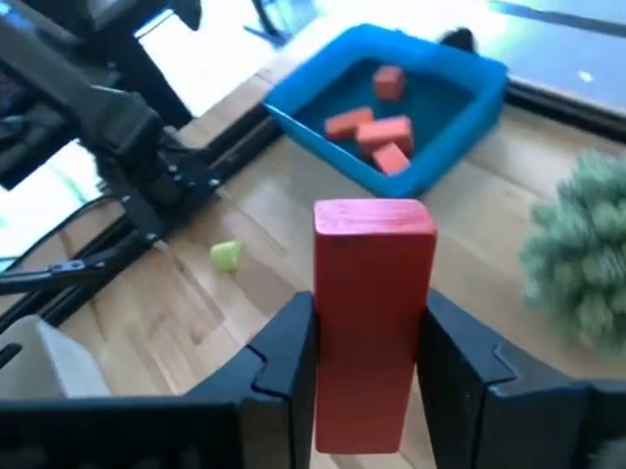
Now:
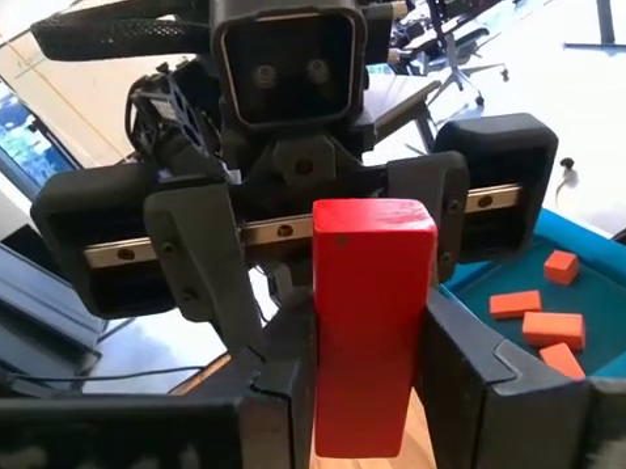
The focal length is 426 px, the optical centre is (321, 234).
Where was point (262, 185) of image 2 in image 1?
out of view
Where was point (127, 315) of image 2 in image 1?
out of view
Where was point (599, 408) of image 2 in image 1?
on the gripper
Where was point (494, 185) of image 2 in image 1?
out of view
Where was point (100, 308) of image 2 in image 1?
moved
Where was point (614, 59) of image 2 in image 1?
out of view
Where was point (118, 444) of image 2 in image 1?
on the gripper
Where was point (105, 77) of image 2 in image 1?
out of view
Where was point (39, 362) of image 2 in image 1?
out of view
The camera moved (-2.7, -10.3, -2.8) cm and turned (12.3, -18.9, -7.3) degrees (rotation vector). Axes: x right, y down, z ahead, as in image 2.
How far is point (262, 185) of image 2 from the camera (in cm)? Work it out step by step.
In image 1: out of view, so can't triangulate
Estimated depth ≈ 16.2 cm
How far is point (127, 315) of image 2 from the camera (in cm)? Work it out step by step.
In image 1: out of view, so can't triangulate
Estimated depth ≈ 17.2 cm
